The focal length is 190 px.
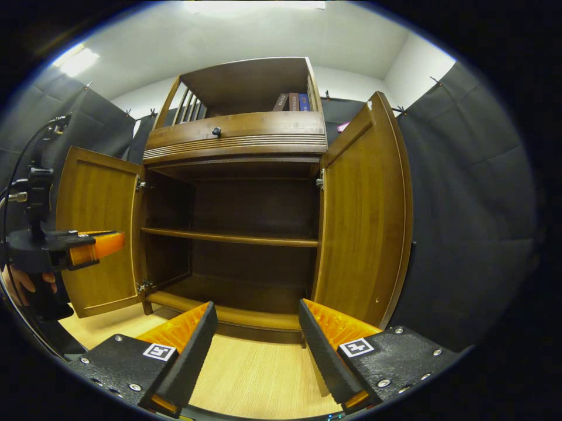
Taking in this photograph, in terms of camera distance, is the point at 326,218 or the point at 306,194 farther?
the point at 306,194

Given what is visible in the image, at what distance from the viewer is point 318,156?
266mm

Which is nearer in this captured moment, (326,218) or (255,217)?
(326,218)

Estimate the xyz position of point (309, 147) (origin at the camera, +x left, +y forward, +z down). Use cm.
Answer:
(-4.4, 25.7, -10.3)

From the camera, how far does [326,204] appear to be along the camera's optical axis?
9.79 inches

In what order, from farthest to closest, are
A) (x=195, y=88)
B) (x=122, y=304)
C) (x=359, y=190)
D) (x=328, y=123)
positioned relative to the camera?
(x=328, y=123) > (x=195, y=88) > (x=122, y=304) > (x=359, y=190)

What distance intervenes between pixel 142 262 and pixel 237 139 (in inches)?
13.60

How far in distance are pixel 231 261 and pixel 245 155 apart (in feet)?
1.28

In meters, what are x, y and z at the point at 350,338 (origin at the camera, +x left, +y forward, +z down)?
(-0.040, 0.072, 0.074)

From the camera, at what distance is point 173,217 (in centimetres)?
43.6

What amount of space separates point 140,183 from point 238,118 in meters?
0.24

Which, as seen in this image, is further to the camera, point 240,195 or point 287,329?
point 240,195

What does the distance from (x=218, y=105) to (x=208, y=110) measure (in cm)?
4.1

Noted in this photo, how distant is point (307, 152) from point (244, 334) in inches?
15.17

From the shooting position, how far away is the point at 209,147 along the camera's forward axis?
26.2cm

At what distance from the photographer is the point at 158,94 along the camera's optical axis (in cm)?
73.7

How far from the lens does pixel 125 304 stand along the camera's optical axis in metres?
0.23

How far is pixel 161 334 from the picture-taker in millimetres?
65

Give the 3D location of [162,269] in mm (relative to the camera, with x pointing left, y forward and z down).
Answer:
(297, 385, 173)

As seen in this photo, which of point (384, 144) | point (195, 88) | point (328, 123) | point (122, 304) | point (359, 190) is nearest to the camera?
point (384, 144)

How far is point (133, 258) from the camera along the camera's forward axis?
27.8 cm

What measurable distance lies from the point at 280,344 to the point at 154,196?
441 millimetres

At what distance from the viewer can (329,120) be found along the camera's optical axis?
0.58 metres
